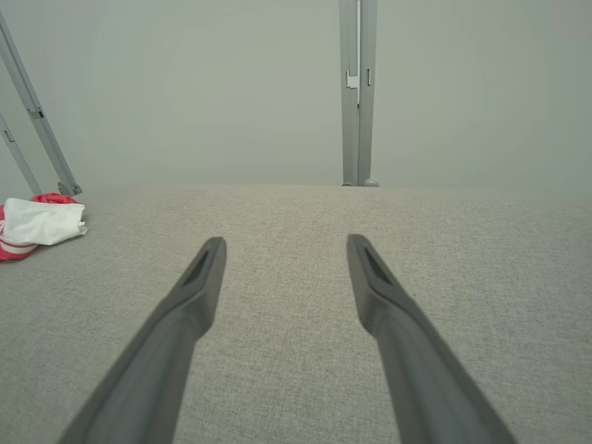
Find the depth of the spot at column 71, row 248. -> 15.0 inches
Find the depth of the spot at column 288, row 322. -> 9.8 inches
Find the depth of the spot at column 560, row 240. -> 12.4 inches
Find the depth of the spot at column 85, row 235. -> 16.1 inches
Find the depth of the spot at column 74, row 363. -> 9.3 inches
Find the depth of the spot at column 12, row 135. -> 34.1 inches
